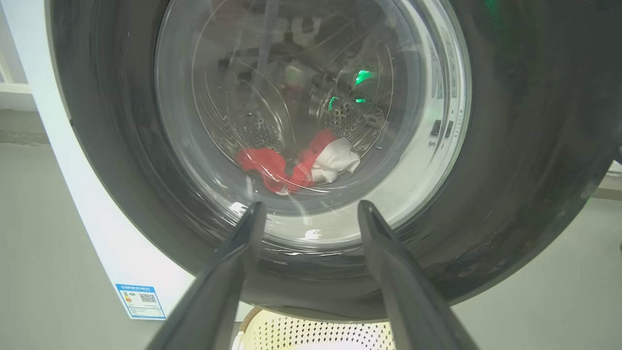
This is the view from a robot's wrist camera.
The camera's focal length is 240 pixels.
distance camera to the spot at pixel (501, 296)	60.6cm
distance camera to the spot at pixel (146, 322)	46.8cm
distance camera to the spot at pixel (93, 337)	43.3cm
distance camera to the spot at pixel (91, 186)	29.6cm
